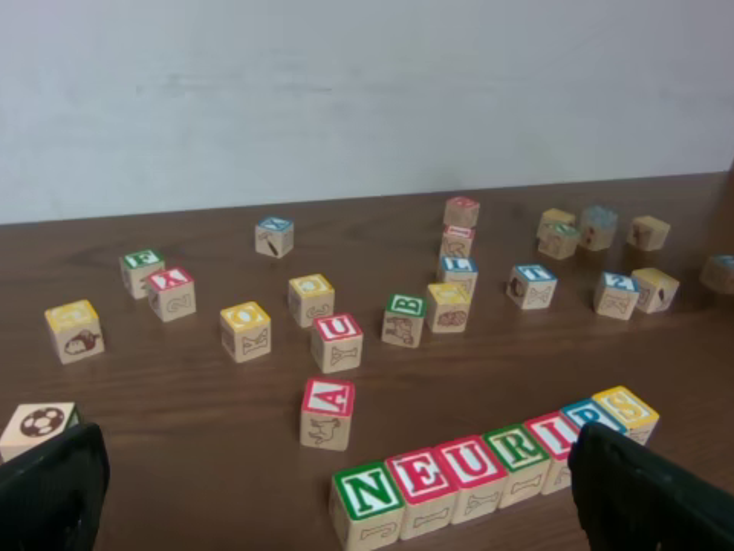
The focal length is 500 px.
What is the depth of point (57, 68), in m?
0.490
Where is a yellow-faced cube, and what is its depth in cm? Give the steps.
Pixel: (309, 290)
Endpoints: (289, 305), (334, 296)
Apparent span = √((334 − 289)² + (305 − 296)²) = 46 px
True span ≈ 3.8 cm
Depth = focal length × true span ÷ apparent span = 500 × 3.8 ÷ 46 = 41.3 cm
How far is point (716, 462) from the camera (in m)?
0.316
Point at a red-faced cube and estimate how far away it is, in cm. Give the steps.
Pixel: (473, 467)
Endpoints: (466, 439), (483, 515)
Apparent span = √((483 − 466)² + (515 − 439)²) = 78 px
True span ≈ 4.0 cm
Depth = focal length × true span ÷ apparent span = 500 × 4.0 ÷ 78 = 25.6 cm
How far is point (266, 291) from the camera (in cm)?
45.8
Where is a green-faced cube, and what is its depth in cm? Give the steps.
Pixel: (367, 507)
Endpoints: (331, 519), (400, 496)
Apparent span = √((400 − 331)² + (519 − 496)²) = 73 px
True span ≈ 3.7 cm
Depth = focal length × true span ÷ apparent span = 500 × 3.7 ÷ 73 = 25.3 cm
